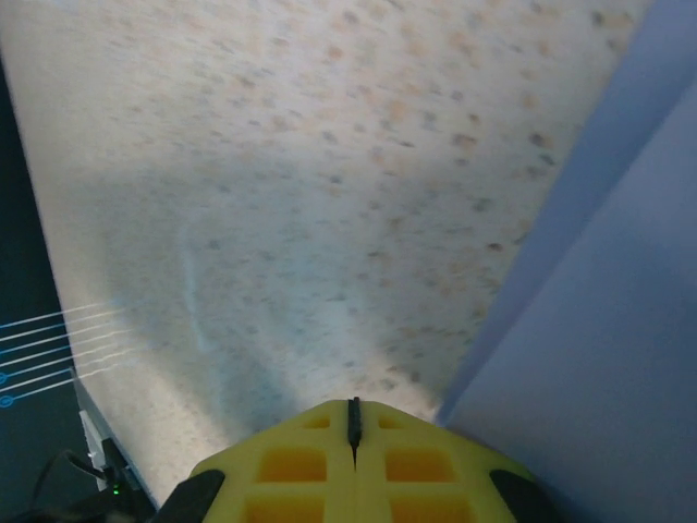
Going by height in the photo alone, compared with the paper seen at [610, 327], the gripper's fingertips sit lower.
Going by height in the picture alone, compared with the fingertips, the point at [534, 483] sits lower.
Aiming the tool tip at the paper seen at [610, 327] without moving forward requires 41 millimetres right and 33 millimetres up.
